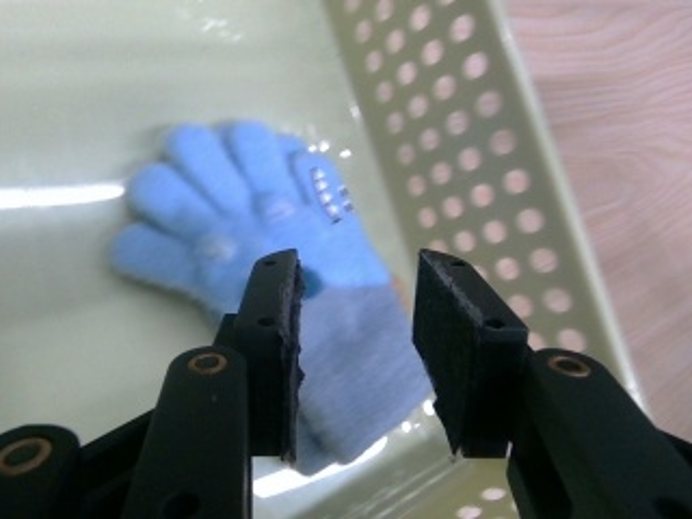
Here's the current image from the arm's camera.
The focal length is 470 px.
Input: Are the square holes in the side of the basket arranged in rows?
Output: Yes, but they're round, not square.
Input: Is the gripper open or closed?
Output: It's open.
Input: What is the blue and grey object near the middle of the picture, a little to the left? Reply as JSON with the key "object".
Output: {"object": "glove"}
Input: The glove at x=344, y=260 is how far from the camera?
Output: ~18.3 cm
